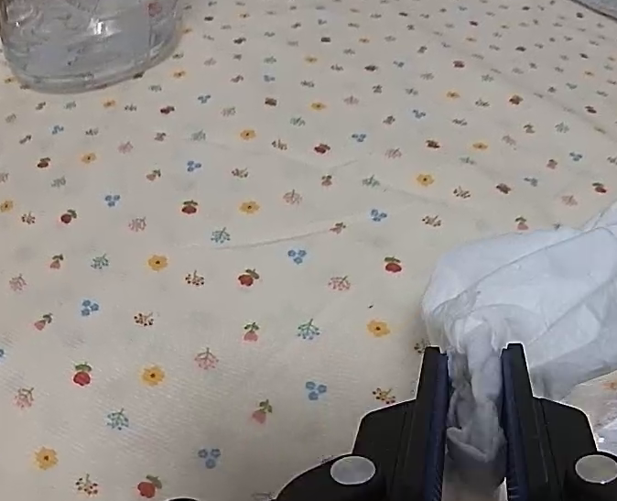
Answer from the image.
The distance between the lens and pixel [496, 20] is 40.2 centimeters.
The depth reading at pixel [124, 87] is 30.6 centimeters.
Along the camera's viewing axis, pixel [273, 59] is 33.2 centimeters out.
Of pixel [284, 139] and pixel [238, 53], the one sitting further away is pixel [238, 53].
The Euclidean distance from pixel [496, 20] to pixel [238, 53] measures 21.1 centimeters.
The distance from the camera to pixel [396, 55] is 34.3 centimeters.
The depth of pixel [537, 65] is 35.2 centimeters.
